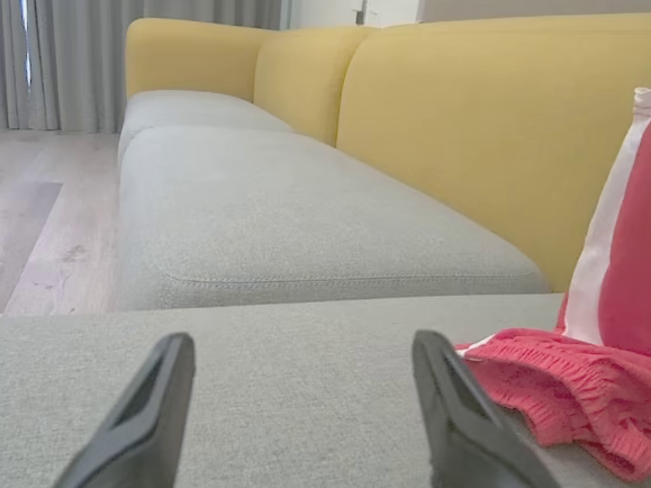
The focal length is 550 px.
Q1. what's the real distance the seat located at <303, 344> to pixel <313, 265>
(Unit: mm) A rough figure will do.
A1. 271 mm

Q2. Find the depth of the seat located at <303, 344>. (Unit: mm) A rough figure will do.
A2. 378 mm

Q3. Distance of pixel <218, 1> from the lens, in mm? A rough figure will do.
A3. 3486 mm

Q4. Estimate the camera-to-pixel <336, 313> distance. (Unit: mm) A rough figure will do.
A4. 449 mm

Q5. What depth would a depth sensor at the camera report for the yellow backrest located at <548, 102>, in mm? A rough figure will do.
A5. 856 mm

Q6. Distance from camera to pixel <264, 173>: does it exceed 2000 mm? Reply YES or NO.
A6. NO

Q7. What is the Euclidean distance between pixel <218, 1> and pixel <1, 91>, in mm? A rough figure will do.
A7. 1399 mm

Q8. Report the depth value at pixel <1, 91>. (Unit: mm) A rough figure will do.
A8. 3231 mm

